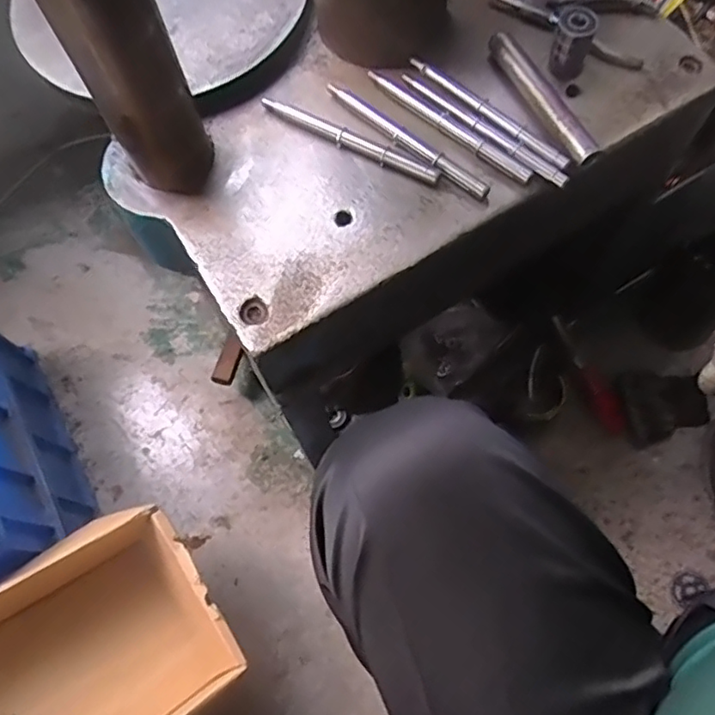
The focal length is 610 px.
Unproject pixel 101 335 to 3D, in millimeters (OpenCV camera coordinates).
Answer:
(-395, -34, 934)

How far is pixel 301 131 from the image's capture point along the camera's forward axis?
502 mm

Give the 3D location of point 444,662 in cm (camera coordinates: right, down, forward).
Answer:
(4.9, 17.0, 33.9)

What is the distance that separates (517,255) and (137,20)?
0.62 metres

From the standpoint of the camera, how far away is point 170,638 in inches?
26.40

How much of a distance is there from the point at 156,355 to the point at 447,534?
67.8cm

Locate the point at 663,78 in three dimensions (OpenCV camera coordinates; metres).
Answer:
(0.251, -0.230, 0.502)

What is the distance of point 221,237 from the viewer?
0.47 metres

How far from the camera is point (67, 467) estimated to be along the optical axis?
2.734 feet

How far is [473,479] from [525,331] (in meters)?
0.53

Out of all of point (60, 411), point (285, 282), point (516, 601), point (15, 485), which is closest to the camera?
point (516, 601)

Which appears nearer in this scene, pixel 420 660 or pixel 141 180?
pixel 420 660

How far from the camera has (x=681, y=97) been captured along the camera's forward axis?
0.50 meters

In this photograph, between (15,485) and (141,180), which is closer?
(141,180)

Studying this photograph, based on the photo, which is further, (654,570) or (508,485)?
(654,570)

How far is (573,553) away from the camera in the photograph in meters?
0.36

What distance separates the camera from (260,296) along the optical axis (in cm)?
44.9

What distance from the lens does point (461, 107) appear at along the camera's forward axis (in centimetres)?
49.4

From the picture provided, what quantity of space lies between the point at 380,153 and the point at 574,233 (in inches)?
16.35

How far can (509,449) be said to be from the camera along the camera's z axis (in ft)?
1.21

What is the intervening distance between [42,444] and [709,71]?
0.83m

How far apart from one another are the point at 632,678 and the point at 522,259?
612 millimetres

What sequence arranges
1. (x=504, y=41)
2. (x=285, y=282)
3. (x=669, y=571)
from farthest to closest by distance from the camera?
1. (x=669, y=571)
2. (x=504, y=41)
3. (x=285, y=282)
